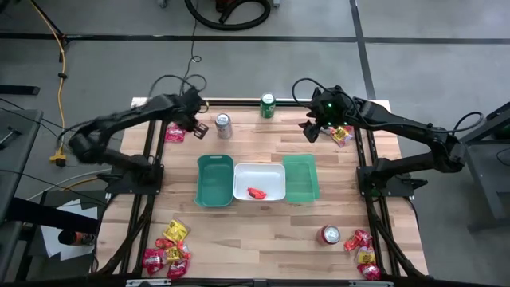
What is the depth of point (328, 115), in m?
0.805
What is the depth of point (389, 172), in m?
0.882
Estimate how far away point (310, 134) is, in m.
0.820
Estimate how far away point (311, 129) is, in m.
0.820
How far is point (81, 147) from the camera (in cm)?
66.3
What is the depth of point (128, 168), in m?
0.867
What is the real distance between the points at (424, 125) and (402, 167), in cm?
19.7
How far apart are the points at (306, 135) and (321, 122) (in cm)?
7.0
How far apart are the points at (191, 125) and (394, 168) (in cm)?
73.1
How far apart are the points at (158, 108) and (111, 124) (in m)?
0.137
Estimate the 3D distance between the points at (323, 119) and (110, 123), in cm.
63.0
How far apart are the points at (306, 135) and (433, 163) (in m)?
0.362
